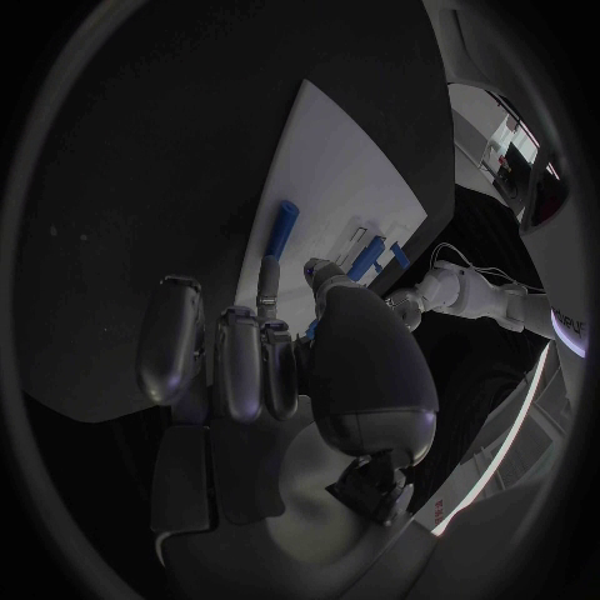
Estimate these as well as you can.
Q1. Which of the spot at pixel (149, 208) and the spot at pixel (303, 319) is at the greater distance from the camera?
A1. The spot at pixel (303, 319).

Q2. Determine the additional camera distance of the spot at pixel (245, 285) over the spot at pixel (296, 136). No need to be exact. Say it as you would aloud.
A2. Three inches.

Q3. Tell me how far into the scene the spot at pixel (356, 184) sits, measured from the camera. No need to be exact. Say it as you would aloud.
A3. Five inches.

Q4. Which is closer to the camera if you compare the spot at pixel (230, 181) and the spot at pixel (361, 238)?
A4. The spot at pixel (230, 181).

